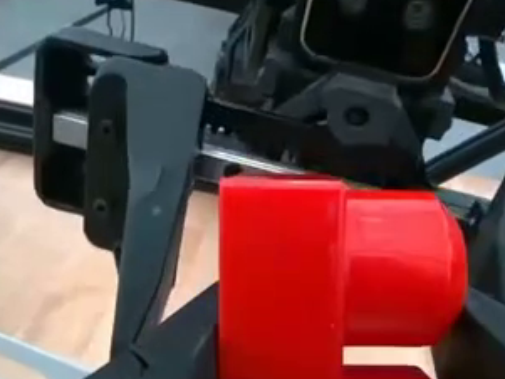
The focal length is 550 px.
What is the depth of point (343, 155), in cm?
16.2
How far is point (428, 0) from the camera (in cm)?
14.8
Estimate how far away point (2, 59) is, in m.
2.75
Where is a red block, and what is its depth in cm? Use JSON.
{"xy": [326, 334], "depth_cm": 8.2}
